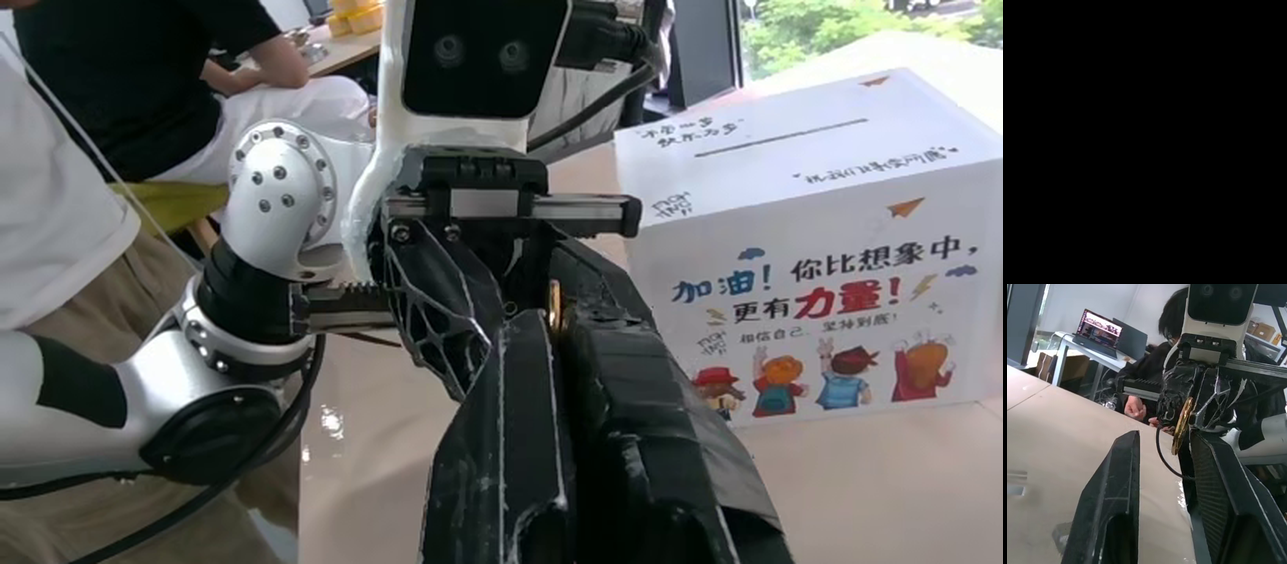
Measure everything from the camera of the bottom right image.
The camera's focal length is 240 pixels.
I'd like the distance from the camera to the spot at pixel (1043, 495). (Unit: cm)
It's roughly 31.0 centimeters from the lens.

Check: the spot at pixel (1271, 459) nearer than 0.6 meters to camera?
Yes.

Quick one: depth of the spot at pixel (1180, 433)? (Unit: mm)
Looks like 101 millimeters.

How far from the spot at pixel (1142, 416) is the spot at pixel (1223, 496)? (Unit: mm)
I get 766 millimeters.

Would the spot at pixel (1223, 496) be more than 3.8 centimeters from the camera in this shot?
Yes.

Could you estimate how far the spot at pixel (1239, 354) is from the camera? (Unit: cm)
The depth is 16.5 centimeters.

